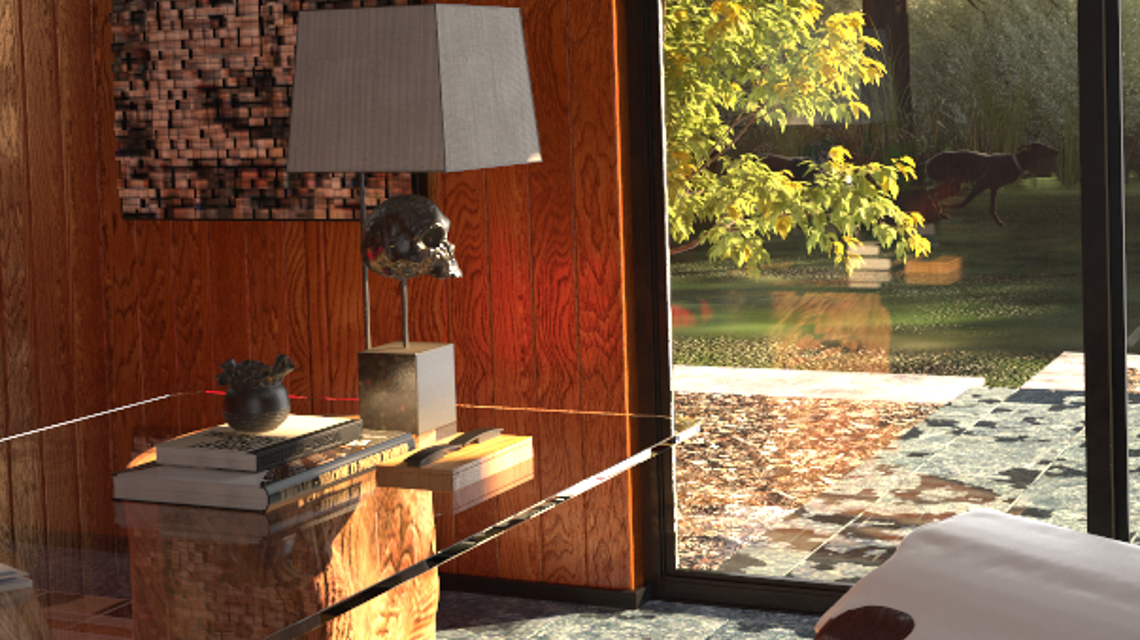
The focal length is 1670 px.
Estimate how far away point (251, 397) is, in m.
2.549
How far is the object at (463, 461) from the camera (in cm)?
259.0
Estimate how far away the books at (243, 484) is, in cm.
258.7
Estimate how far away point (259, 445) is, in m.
2.581
